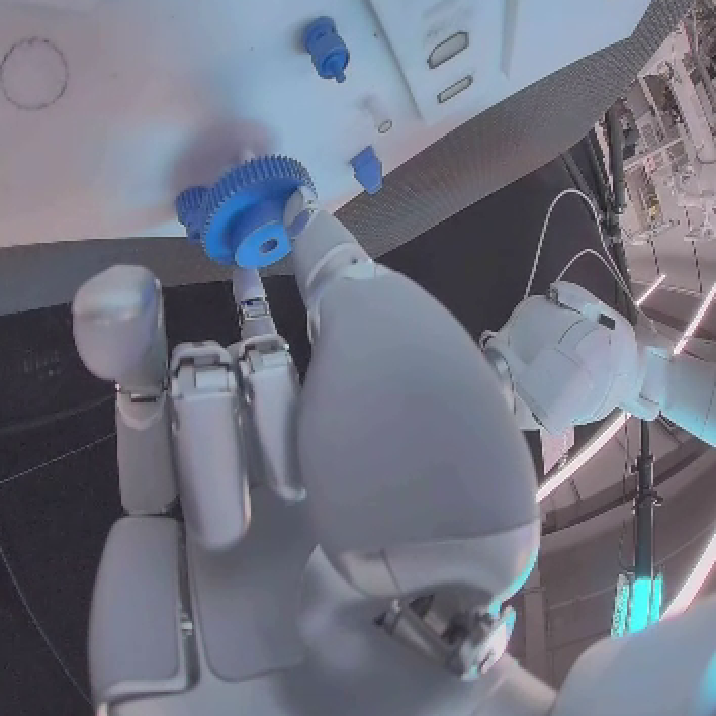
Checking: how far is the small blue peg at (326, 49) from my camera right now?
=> Maybe 7.0 cm.
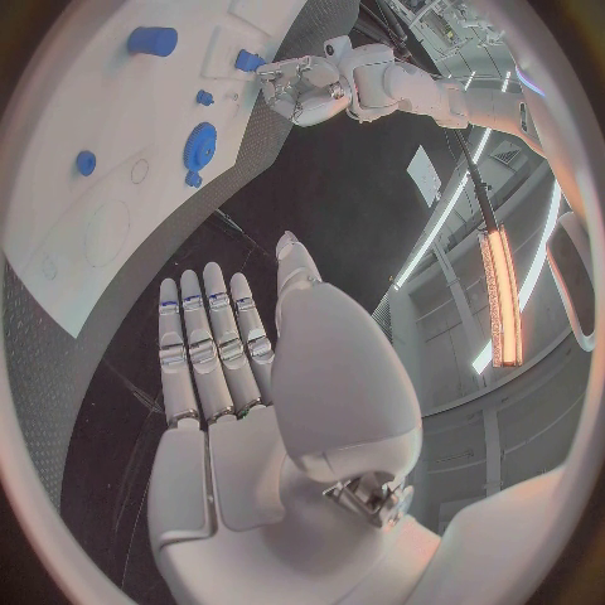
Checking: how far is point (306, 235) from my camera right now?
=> Maybe 104.6 cm.
